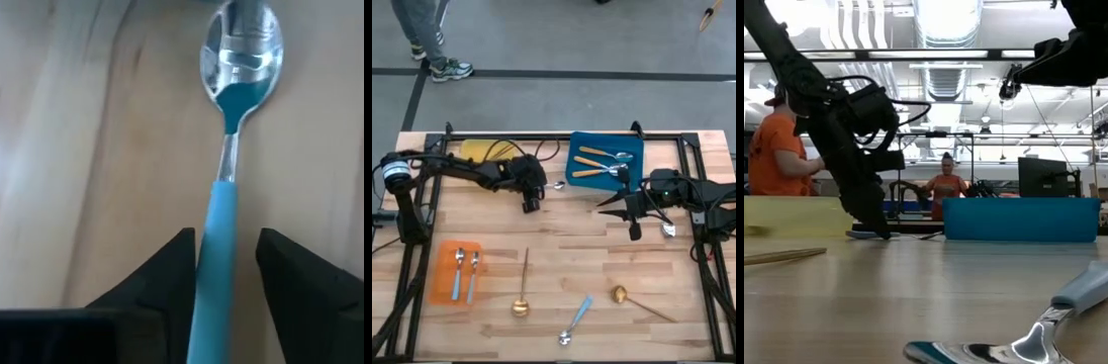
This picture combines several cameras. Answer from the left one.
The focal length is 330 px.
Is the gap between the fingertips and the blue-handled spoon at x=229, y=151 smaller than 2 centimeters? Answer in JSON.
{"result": false}
